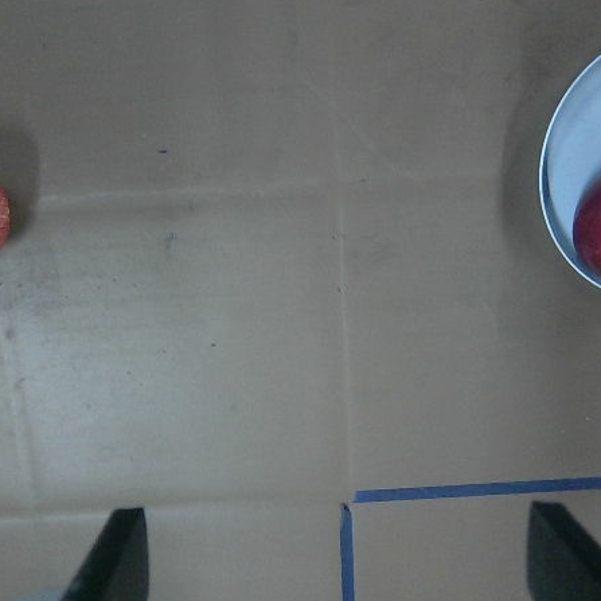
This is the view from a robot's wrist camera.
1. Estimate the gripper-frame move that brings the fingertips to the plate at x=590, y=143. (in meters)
0.192 m to the right / 0.134 m up / 0.282 m forward
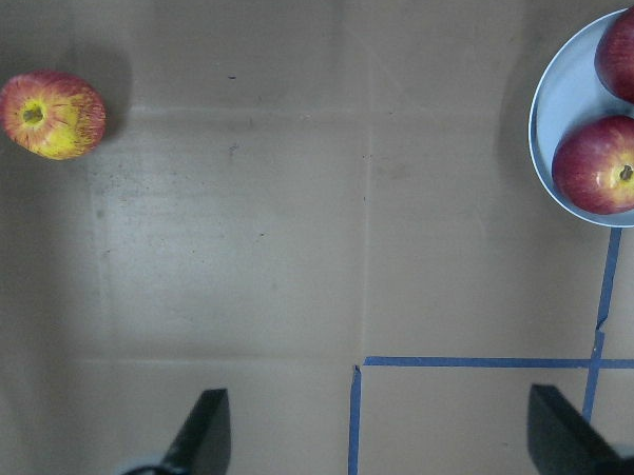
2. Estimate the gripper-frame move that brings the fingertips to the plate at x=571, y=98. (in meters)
0.184 m to the right / 0.138 m up / 0.276 m forward
